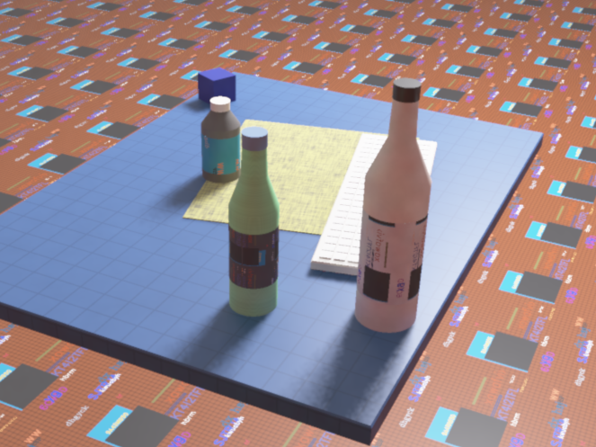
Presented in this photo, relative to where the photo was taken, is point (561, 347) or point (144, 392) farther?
point (561, 347)

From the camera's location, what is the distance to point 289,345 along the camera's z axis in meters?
1.040

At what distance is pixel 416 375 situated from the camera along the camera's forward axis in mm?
2245

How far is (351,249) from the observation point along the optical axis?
1197 mm

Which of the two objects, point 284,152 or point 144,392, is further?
point 144,392

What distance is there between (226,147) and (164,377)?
100.4cm

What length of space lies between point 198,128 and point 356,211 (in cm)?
42.0

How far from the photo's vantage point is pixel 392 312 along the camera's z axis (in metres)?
1.054

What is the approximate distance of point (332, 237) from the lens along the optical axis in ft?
4.011

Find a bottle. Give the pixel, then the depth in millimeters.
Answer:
(220, 143), 1360 millimeters

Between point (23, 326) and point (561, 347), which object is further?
point (561, 347)

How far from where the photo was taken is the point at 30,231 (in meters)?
1.251

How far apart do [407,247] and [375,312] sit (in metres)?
0.096

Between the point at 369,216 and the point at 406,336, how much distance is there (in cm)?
16.0

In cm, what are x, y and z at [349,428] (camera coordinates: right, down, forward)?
(5.4, 21.5, 93.8)

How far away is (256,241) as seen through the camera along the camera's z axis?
103.7cm

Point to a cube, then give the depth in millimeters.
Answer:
[217, 84], 1654 millimeters

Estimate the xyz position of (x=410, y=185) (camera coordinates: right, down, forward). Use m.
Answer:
(0.123, -0.041, 0.977)

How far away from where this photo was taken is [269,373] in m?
0.995
